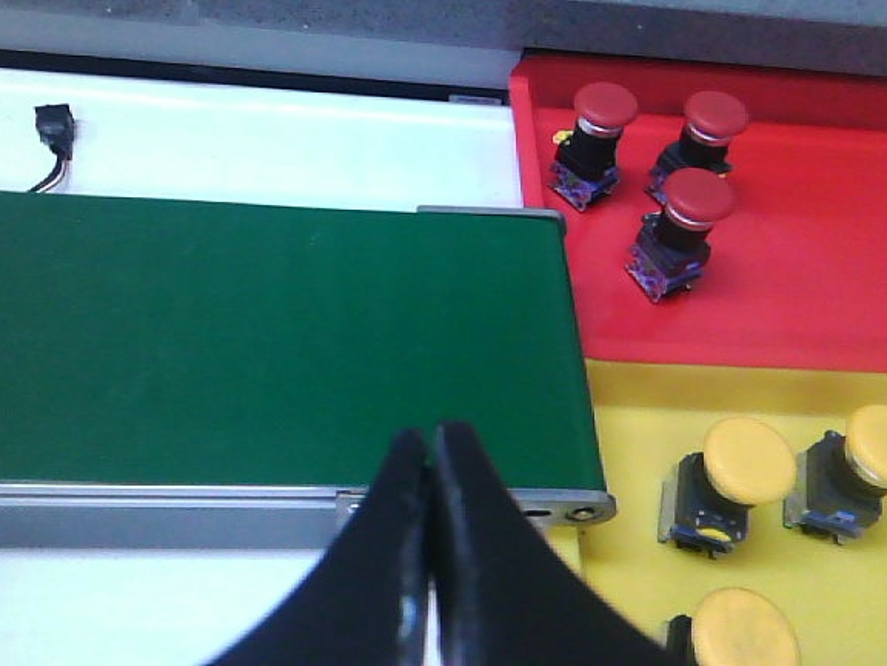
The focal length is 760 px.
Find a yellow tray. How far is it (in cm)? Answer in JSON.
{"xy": [852, 597], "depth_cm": 35.6}
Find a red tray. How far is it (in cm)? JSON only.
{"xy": [813, 281], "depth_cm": 47.3}
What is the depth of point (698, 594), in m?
0.35
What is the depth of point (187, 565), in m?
0.34
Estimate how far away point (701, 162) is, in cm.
46.4
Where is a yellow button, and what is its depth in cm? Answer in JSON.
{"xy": [749, 458], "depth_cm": 31.1}
